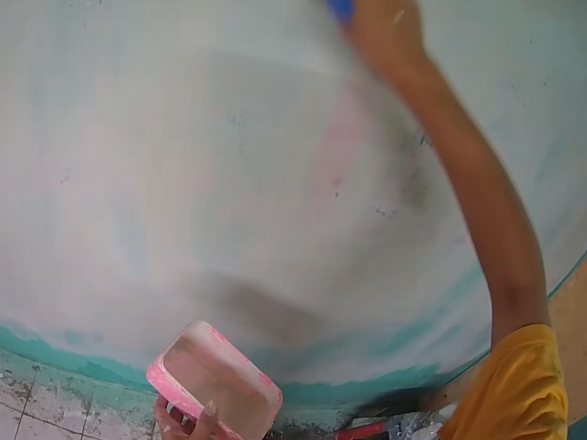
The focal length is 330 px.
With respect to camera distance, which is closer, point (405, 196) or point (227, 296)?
point (405, 196)

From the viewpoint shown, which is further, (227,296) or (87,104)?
(227,296)

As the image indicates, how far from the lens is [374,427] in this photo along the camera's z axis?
114.3 cm

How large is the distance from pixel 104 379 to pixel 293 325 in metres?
0.973

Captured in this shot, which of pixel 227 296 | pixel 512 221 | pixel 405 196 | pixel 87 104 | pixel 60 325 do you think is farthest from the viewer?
pixel 60 325

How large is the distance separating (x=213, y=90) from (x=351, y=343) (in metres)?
0.803

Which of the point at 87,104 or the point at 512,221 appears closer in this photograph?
the point at 512,221

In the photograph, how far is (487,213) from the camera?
0.284 m

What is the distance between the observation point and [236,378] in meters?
0.462

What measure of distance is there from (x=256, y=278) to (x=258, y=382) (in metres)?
0.269

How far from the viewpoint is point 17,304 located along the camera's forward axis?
28.84 inches

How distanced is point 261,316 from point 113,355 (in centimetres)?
59.6

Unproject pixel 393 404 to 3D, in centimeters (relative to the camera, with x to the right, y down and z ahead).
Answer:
(55.6, 92.5, 143.3)

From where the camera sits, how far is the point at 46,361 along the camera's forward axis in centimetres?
105.6

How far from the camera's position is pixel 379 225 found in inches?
23.97

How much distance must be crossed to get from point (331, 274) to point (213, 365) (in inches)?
12.82

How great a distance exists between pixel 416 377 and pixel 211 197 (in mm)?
1270

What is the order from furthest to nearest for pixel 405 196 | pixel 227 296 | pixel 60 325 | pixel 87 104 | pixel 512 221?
pixel 60 325 → pixel 227 296 → pixel 405 196 → pixel 87 104 → pixel 512 221

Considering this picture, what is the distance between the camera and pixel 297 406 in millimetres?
1384

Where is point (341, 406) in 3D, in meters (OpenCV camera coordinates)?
(0.286, 0.927, 1.447)

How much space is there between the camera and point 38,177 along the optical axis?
45.2 cm

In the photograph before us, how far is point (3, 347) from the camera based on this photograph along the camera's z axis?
100.4 centimetres

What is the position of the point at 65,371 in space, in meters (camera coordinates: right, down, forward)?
(-0.981, 0.725, 1.111)
